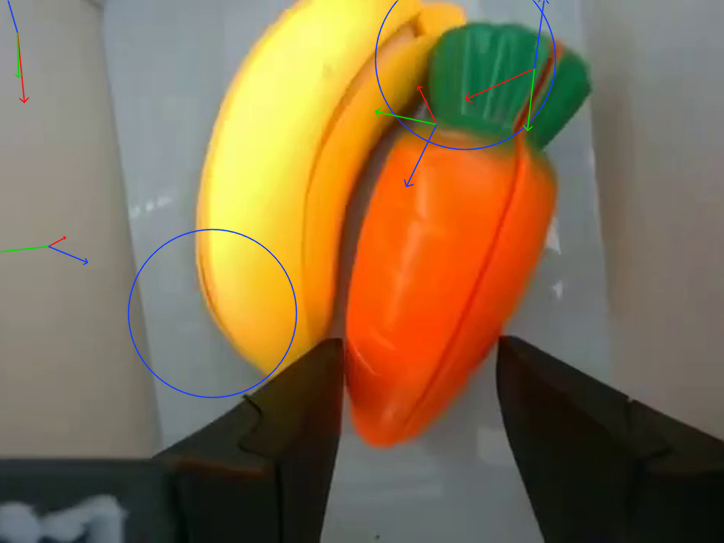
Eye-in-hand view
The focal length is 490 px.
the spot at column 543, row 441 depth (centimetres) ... 8.0
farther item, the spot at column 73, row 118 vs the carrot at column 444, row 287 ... spot at column 73, row 118
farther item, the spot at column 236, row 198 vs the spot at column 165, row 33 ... spot at column 165, row 33
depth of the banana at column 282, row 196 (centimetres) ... 10.8
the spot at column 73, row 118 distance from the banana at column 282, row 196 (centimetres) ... 6.2
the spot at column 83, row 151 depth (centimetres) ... 12.6
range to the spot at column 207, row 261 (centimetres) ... 11.2
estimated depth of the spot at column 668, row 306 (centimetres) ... 13.5
